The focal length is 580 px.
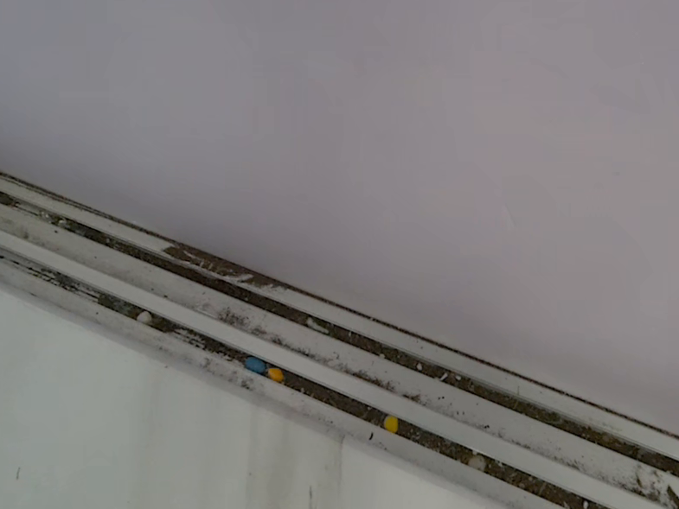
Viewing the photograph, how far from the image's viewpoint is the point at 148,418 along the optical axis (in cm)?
32.4

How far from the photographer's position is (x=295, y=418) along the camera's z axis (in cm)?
29.9

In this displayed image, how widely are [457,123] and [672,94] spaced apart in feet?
0.19

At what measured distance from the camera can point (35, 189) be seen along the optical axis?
490 mm

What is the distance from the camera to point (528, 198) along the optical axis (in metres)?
0.17

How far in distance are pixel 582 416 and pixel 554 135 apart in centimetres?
20.0

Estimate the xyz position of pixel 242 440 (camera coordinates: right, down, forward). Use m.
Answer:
(-0.046, 0.089, 0.301)

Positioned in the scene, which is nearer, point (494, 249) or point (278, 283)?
point (494, 249)

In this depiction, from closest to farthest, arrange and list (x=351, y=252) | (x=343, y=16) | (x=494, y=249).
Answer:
(x=343, y=16)
(x=494, y=249)
(x=351, y=252)

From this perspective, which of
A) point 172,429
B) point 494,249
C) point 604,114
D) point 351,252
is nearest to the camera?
point 604,114

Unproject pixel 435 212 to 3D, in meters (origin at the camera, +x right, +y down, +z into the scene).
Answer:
(0.036, -0.014, 0.210)

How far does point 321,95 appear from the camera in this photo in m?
0.19

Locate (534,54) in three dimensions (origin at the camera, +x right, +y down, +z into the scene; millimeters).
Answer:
(44, -41, 129)

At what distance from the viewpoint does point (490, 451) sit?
276 millimetres

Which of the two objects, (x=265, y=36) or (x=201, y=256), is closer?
(x=265, y=36)

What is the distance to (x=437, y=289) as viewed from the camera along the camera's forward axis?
0.882ft

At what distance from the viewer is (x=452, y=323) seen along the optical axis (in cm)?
29.8

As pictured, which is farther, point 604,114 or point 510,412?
point 510,412

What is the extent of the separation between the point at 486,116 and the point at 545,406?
20.0 centimetres

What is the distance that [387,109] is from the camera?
175 mm

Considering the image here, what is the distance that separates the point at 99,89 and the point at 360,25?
0.498 feet

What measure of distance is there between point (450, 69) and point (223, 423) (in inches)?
8.68

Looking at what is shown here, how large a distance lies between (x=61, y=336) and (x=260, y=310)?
4.21 inches
